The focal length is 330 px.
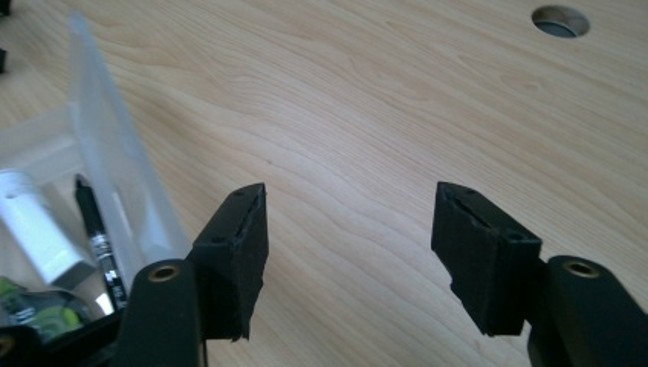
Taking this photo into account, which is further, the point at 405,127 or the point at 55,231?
the point at 405,127

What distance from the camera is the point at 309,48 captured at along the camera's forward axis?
296 mm

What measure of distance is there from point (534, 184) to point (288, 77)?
0.657ft

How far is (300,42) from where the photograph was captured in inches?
11.83

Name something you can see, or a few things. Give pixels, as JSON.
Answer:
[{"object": "upright lid", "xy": [113, 153]}]

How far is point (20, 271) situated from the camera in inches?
7.85

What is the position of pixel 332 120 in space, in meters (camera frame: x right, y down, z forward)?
(0.007, -0.048, 0.252)

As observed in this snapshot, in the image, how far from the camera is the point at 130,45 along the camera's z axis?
0.31 m

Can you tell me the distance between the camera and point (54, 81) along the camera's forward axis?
284mm

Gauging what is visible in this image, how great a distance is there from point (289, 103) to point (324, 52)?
0.07m

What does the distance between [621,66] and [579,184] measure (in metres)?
0.13

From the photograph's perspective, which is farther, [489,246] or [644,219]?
[644,219]

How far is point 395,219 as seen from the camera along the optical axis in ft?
0.69

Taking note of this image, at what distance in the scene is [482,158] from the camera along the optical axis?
0.755 ft

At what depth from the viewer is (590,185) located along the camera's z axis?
21.6 centimetres

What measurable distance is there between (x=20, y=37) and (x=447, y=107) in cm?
39.9

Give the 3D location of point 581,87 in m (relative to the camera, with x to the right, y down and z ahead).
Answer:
(0.204, -0.075, 0.260)

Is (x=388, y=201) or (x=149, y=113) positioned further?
(x=149, y=113)
